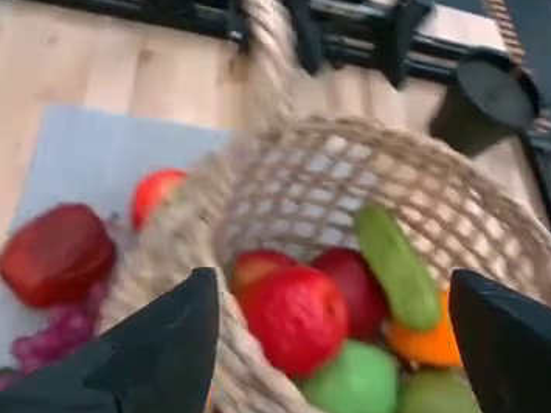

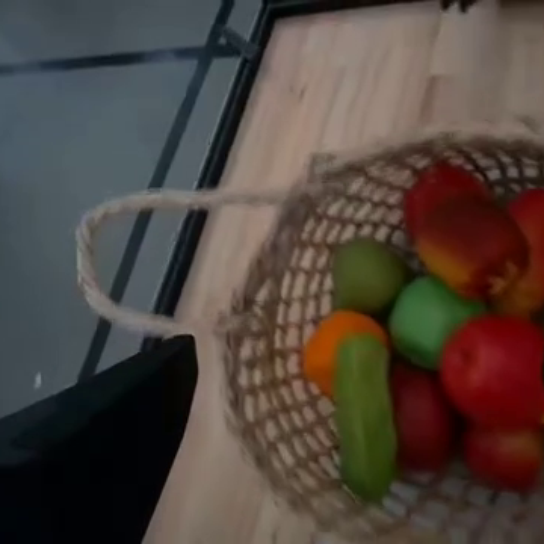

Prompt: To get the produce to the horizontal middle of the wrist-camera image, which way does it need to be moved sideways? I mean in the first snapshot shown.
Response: Left

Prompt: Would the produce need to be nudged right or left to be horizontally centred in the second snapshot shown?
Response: Left

